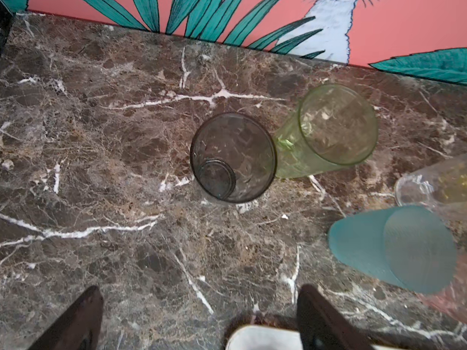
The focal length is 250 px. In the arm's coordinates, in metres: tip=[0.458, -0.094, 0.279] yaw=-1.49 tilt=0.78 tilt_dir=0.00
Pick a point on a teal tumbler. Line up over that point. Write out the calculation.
Teal tumbler: at (396, 242)
Spot straight below the gripper: (179, 258)
Error right in the image ≈ 0.214 m
Error up in the image ≈ 0.017 m
Image right, in the arm's axes = (cos(yaw), sin(yaw)) = (cos(-1.49), sin(-1.49)) = (0.081, -0.997)
Image up, in the arm's axes = (-sin(yaw), cos(yaw)) = (0.997, 0.081)
Move = error right · image right + error up · image up = 0.214 · (0.081, -0.997) + 0.017 · (0.997, 0.081) = (0.034, -0.212) m
Target = tip + move = (0.458, -0.094) + (0.034, -0.212) = (0.492, -0.306) m
Distance to move = √(0.034² + (-0.212)²) = 0.215 m
Already lined up (within 0.02 m)? 0.215 ≥ 0.02, so no
